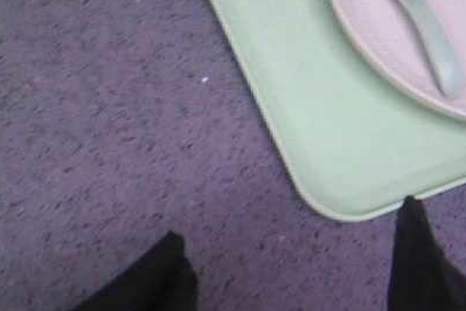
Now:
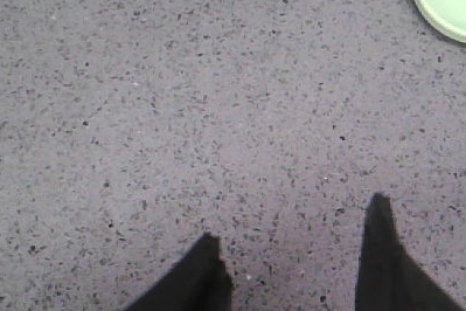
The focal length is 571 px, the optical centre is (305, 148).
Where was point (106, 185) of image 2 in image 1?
out of view
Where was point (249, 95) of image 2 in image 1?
hidden
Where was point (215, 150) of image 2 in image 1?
out of view
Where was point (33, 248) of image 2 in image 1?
out of view
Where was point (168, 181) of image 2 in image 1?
out of view
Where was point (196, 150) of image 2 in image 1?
out of view
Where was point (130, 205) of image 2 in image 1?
out of view
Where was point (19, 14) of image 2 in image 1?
out of view
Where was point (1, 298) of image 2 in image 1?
out of view
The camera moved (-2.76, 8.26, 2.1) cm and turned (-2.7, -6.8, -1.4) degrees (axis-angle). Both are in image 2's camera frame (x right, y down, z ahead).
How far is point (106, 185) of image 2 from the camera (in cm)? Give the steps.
Same point in image 1: out of view, so can't triangulate
Depth by eye ≈ 26.6 cm
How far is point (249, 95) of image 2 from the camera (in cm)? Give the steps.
Same point in image 1: hidden, so can't triangulate
Depth by eye ≈ 29.1 cm
